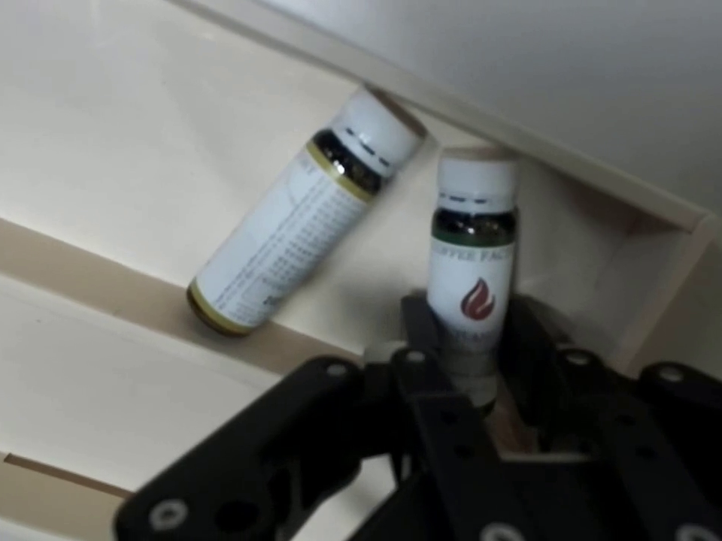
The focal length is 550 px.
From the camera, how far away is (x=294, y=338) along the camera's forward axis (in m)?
0.175

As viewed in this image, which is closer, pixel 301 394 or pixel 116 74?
pixel 301 394

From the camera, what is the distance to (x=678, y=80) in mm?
152

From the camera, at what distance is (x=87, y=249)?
0.571 ft

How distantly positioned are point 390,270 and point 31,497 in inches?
5.81

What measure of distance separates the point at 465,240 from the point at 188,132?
0.085m

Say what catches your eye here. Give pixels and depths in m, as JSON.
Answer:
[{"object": "small bottle", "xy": [473, 255], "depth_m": 0.143}, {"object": "yellow-trimmed bottle", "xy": [286, 241], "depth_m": 0.148}]

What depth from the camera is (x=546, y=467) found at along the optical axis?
94 mm

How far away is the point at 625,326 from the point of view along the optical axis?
6.08 inches

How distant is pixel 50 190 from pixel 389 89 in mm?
108

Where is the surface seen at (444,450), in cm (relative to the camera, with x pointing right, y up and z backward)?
(1.4, -2.9, -8.9)

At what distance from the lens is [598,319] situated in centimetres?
16.5

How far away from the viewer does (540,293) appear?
17.3 centimetres

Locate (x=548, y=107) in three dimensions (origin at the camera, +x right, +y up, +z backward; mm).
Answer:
(53, 46, -155)

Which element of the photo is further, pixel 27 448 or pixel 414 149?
pixel 27 448

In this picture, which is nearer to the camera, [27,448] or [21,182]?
[21,182]

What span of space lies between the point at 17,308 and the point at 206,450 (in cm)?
12.5

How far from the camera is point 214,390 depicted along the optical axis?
0.626 ft
